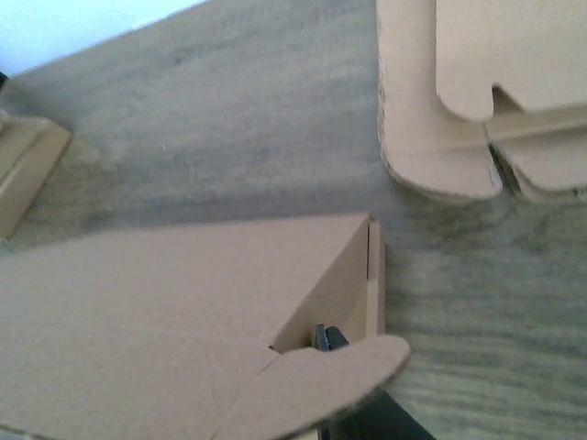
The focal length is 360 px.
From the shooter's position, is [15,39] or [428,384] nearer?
[428,384]

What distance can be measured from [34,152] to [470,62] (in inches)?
16.35

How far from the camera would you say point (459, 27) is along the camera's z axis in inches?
8.60

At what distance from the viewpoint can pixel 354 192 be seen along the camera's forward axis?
0.763ft

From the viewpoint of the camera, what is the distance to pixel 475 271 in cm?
18.4

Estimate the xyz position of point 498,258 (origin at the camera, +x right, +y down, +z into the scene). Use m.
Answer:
(0.106, 0.020, 0.182)

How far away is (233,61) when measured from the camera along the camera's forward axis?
0.348 metres

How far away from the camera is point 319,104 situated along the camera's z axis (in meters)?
0.277

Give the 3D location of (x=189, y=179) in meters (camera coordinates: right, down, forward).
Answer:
(-0.086, -0.034, 0.302)

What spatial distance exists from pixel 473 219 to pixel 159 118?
11.87 inches

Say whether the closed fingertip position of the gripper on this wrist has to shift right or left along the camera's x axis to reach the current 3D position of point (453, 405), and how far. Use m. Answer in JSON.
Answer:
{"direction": "right", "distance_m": 0.073}

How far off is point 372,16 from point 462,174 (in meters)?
0.185

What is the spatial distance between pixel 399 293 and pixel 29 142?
1.293 ft

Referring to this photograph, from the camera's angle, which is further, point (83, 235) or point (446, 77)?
point (83, 235)

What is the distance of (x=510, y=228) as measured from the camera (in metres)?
0.186

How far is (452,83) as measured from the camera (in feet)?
0.667

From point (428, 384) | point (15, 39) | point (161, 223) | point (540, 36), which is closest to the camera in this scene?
point (428, 384)

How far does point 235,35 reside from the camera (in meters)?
0.366

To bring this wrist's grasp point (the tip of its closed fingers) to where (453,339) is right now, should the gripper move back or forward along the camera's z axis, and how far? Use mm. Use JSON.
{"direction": "forward", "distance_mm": 80}

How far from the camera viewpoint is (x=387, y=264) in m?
0.205

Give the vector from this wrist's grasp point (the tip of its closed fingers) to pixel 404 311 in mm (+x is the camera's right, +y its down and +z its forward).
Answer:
(58, 14, 95)

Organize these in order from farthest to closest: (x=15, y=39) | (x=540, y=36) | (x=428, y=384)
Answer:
(x=15, y=39) → (x=540, y=36) → (x=428, y=384)

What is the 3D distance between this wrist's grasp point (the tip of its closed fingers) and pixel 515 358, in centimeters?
12.4

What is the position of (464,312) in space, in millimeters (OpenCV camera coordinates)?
(87, 46, 178)

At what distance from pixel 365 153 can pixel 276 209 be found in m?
0.072

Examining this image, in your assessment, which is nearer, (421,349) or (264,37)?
(421,349)

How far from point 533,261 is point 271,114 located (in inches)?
8.31
